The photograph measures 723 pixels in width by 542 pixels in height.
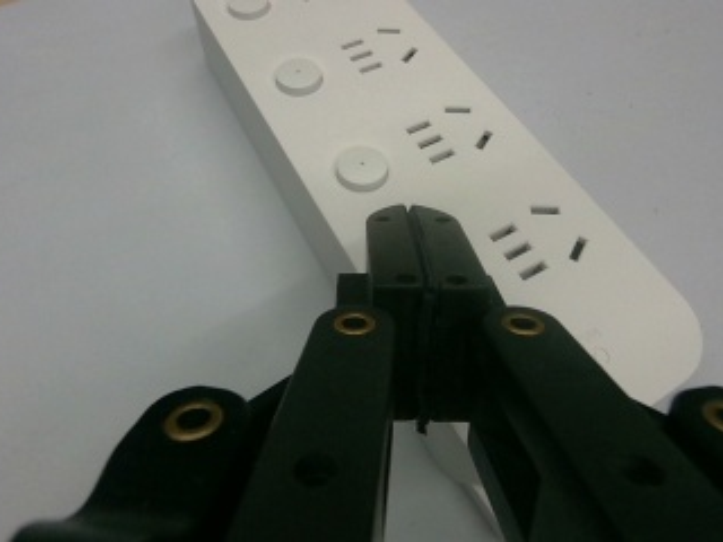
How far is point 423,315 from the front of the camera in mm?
82

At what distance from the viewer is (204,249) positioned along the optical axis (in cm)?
16.4

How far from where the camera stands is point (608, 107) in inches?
7.67

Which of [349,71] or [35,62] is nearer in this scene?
[349,71]

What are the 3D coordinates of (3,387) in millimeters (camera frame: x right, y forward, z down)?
(-103, 142, 33)

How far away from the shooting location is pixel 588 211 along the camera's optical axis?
0.13m

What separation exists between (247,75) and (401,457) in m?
0.13

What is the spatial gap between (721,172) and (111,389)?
0.722ft

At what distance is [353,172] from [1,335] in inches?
4.64

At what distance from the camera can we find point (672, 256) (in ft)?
0.53

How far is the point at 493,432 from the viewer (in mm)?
75

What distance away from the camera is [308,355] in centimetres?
6.9

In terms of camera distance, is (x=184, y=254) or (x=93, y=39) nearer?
(x=184, y=254)

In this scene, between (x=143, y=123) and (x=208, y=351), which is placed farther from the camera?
(x=143, y=123)

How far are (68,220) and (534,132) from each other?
0.17m

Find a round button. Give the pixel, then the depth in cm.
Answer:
[362,168], 13.9 cm

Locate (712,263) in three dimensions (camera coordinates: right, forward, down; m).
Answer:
(0.117, 0.159, -0.003)

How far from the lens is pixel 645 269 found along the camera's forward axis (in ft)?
0.41
